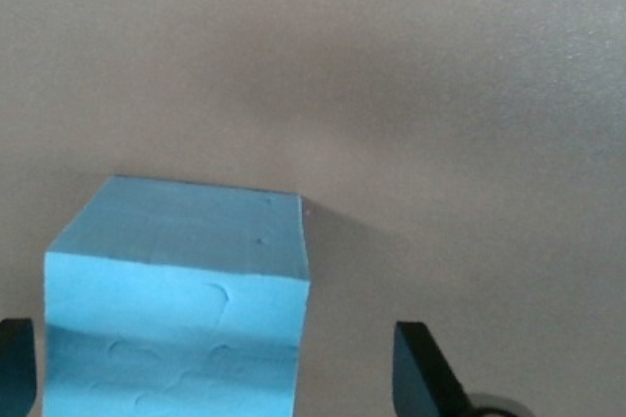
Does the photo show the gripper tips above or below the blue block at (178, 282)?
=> below
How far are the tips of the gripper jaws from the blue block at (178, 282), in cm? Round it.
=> 4 centimetres
